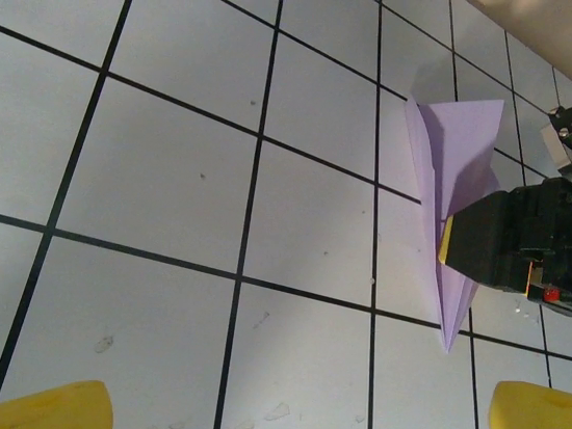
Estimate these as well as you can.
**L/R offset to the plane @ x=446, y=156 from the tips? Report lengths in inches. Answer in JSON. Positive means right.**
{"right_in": 5.4}

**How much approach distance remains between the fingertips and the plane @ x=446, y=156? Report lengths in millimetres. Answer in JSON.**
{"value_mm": 304}

